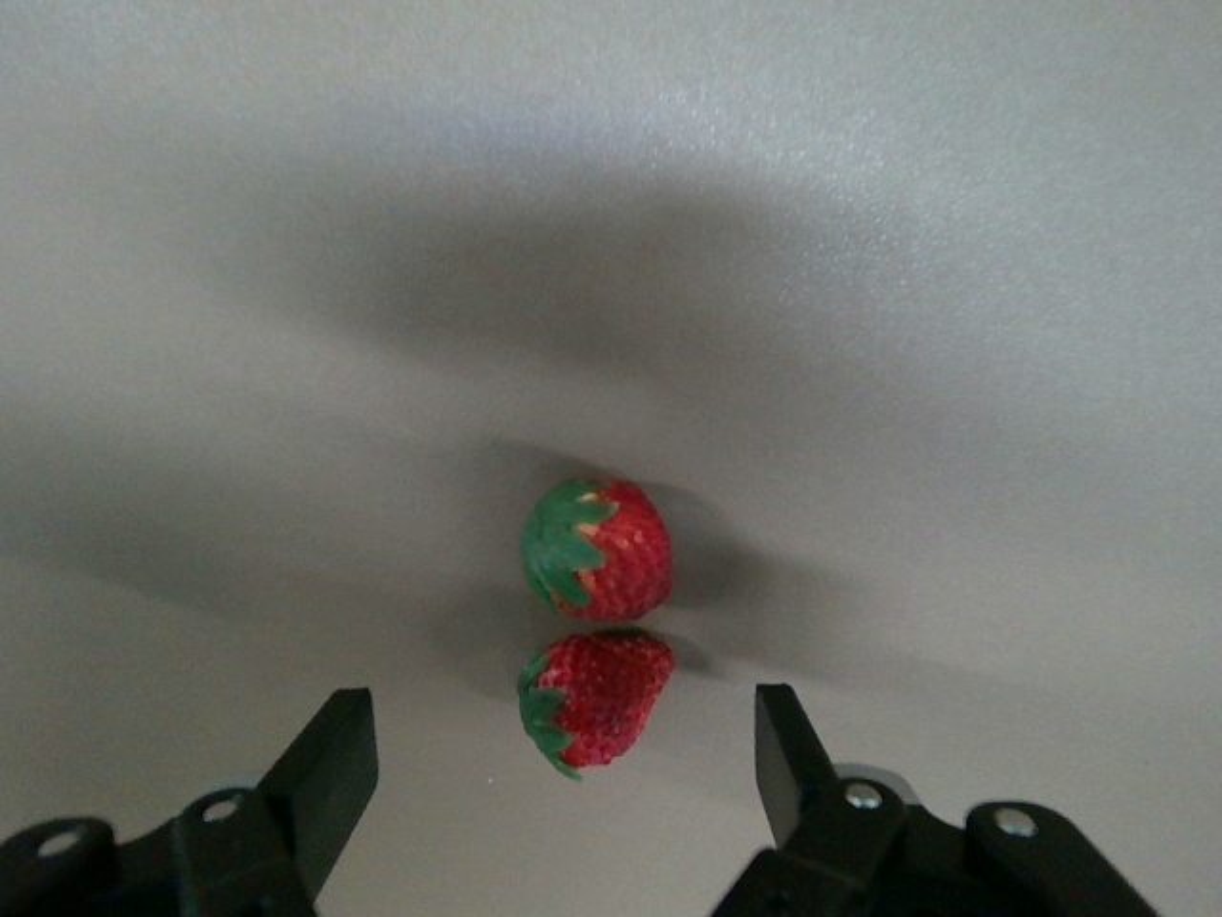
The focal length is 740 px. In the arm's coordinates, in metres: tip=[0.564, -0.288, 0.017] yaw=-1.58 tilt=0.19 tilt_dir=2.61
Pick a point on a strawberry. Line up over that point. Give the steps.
Strawberry: pixel (587, 692)
Spot straight below the gripper: (571, 713)
Offset right in the image ≈ 0.003 m
Offset up in the image ≈ 0.004 m
Image right, in the arm's axes = (cos(yaw), sin(yaw)) = (cos(-1.58), sin(-1.58)) = (-0.009, -1.000)
Image up, in the arm's axes = (-sin(yaw), cos(yaw)) = (1.000, -0.009)
Move = offset right · image right + offset up · image up = 0.003 · (-0.009, -1.000) + 0.004 · (1.000, -0.009) = (0.004, -0.003) m
Target = tip + move = (0.564, -0.288) + (0.004, -0.003) = (0.568, -0.291) m
Length of the move = √(0.004² + (-0.003)²) = 0.005 m
Lined up already (within 0.02 m)? 0.005 < 0.02, so yes
